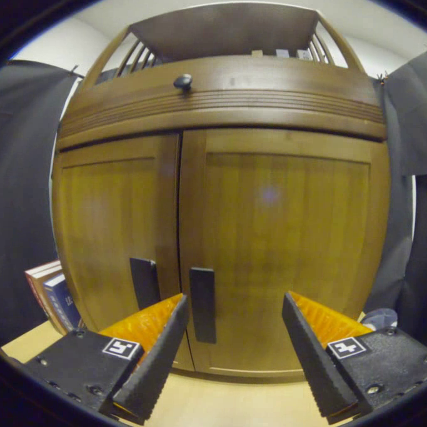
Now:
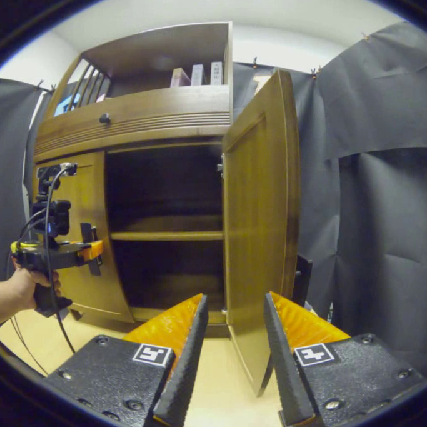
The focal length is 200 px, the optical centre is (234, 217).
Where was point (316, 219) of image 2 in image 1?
[389, 240]
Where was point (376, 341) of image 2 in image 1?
on the gripper
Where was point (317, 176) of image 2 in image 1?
[395, 192]
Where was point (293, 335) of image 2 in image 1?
on the gripper
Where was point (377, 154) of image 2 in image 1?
out of view
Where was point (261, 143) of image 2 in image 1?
moved
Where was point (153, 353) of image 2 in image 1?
on the gripper
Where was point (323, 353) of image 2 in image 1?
on the gripper
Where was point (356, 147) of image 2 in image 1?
out of view
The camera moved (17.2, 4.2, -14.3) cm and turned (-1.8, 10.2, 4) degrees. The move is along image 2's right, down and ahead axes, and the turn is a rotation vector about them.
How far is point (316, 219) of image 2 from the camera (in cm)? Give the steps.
Match in image 1: (389, 240)
Lens distortion: too large to triangulate
Depth ≈ 102.3 cm
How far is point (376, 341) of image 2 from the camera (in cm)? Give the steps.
Match in image 1: it moves with the camera, so can't triangulate
Depth ≈ 5.4 cm
